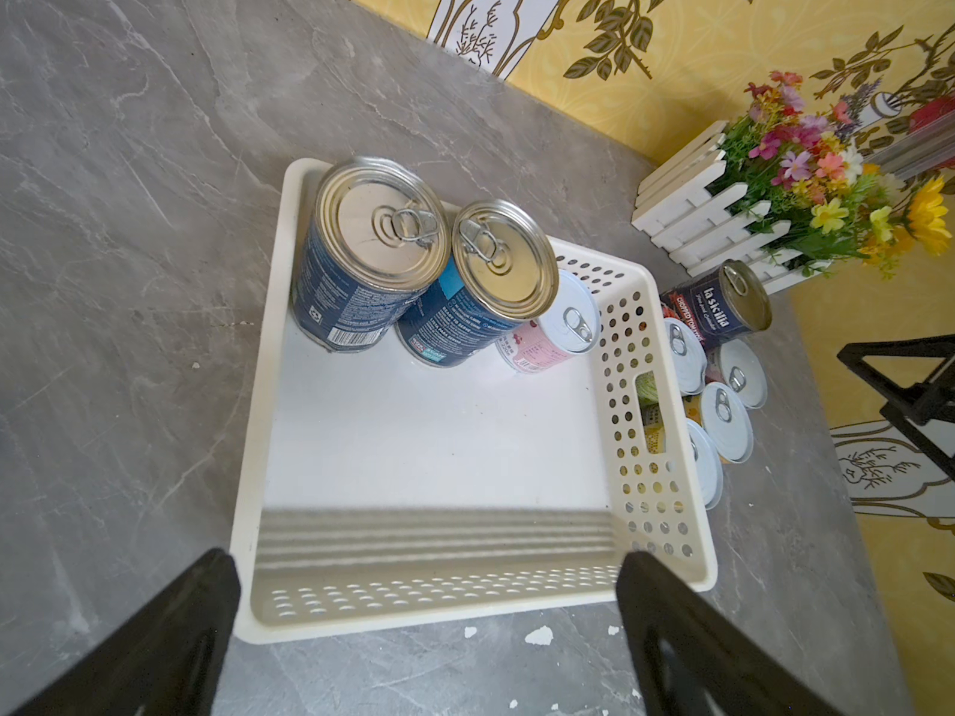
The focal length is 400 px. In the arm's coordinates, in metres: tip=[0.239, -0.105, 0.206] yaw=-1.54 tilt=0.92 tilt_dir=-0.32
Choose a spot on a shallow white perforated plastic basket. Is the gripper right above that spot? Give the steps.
Shallow white perforated plastic basket: pixel (464, 492)
Spot straight below the gripper: (296, 536)
Offset right in the image ≈ 0.130 m
Offset up in the image ≈ 0.028 m
Image right, in the arm's axes = (cos(yaw), sin(yaw)) = (cos(-1.54), sin(-1.54)) = (0.031, -1.000)
Image up, in the arm's axes = (-sin(yaw), cos(yaw)) = (1.000, 0.031)
Move = offset right × image right + offset up × image up = 0.130 × (0.031, -1.000) + 0.028 × (1.000, 0.031) = (0.032, -0.129) m
New position = tip + move = (0.239, -0.105) + (0.032, -0.129) = (0.271, -0.234) m
Distance to move = √(0.032² + (-0.129)²) = 0.133 m
Lined up (within 0.02 m)? 0.133 ≥ 0.02, so no
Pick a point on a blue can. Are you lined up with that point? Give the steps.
Blue can: pixel (496, 287)
Spot straight below the gripper: (296, 536)
Offset right in the image ≈ 0.096 m
Offset up in the image ≈ 0.142 m
Image right, in the arm's axes = (cos(yaw), sin(yaw)) = (cos(-1.54), sin(-1.54)) = (0.031, -1.000)
Image up, in the arm's axes = (-sin(yaw), cos(yaw)) = (1.000, 0.031)
Move = offset right × image right + offset up × image up = 0.096 × (0.031, -1.000) + 0.142 × (1.000, 0.031) = (0.145, -0.092) m
New position = tip + move = (0.239, -0.105) + (0.145, -0.092) = (0.384, -0.197) m
Distance to move = √(0.145² + (-0.092)²) = 0.172 m
Lined up (within 0.02 m)? 0.172 ≥ 0.02, so no
